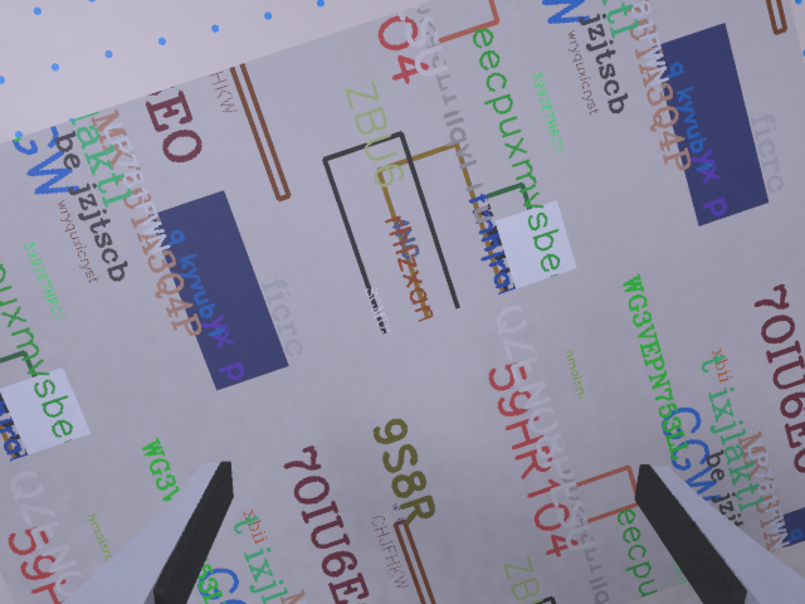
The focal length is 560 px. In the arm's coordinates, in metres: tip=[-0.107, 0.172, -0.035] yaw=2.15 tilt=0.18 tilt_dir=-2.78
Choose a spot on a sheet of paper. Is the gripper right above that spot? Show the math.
Sheet of paper: pixel (416, 306)
Going straight down, the gripper lands at: (414, 398)
Error right in the image ≈ 0.000 m
Error up in the image ≈ 0.030 m
Image right, in the arm's axes = (cos(yaw), sin(yaw)) = (cos(2.15), sin(2.15)) = (-0.547, 0.837)
Image up, in the arm's axes = (-sin(yaw), cos(yaw)) = (-0.837, -0.547)
Move = error right × image right + error up × image up = 0.000 × (-0.547, 0.837) + 0.030 × (-0.837, -0.547) = (-0.025, -0.016) m
Goal = tip + move = (-0.107, 0.172) + (-0.025, -0.016) = (-0.132, 0.156) m
Distance to move = √((-0.025)² + (-0.016)²) = 0.030 m
Lined up (within 0.02 m)? 0.030 ≥ 0.02, so no
